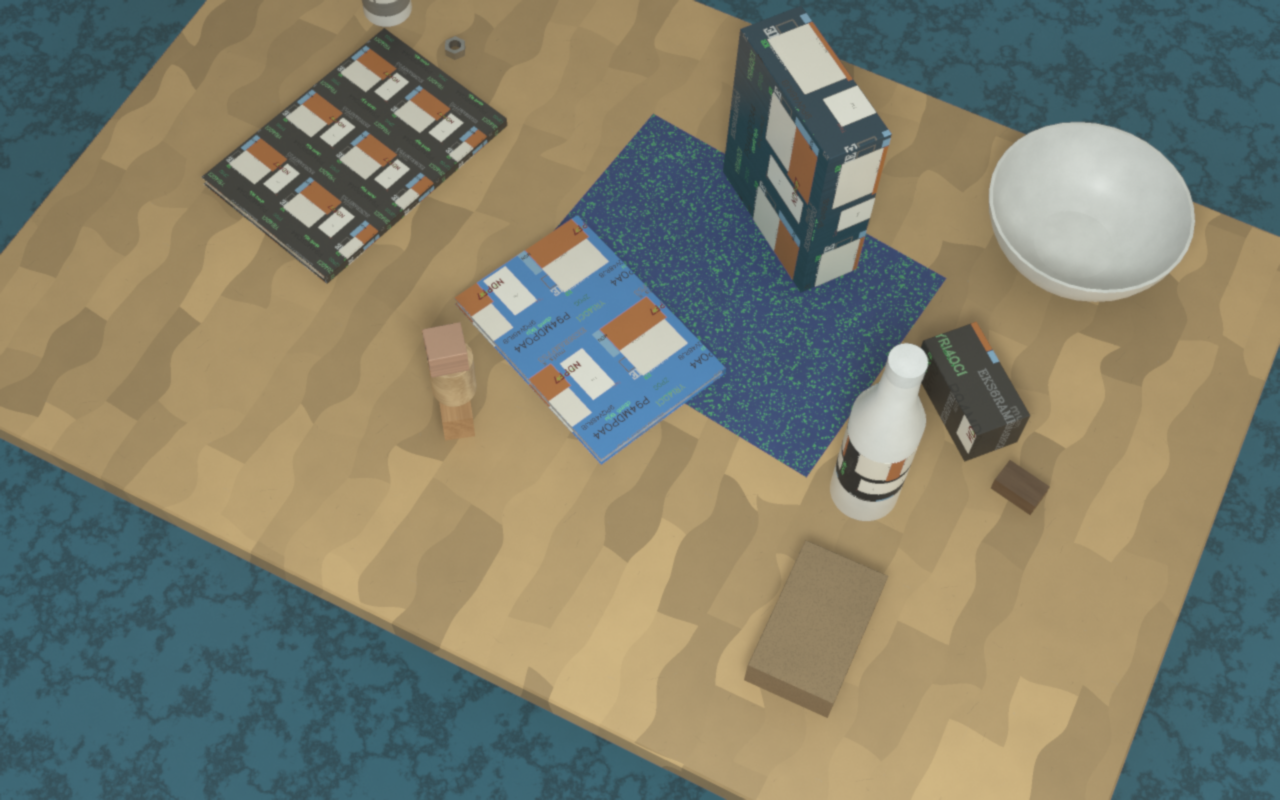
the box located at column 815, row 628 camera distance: 4.6 ft
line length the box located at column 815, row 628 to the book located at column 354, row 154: 2.1 ft
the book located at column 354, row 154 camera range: 5.4 ft
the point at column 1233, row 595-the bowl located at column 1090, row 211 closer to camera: the bowl located at column 1090, row 211
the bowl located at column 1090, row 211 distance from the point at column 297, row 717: 4.0 ft
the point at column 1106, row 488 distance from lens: 5.0 ft
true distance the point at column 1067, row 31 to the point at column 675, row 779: 4.6 ft
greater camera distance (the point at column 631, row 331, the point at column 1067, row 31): the point at column 1067, row 31
